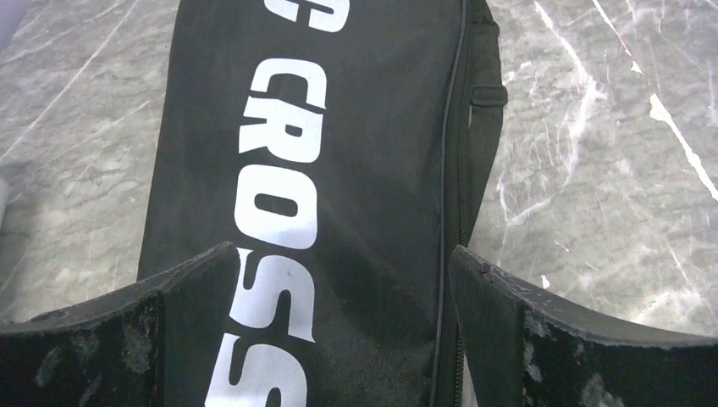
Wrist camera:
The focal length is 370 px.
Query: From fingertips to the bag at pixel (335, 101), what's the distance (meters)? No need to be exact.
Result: 0.11 meters
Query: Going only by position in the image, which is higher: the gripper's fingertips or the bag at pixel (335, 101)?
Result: the bag at pixel (335, 101)
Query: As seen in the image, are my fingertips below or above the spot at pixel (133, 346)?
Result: above
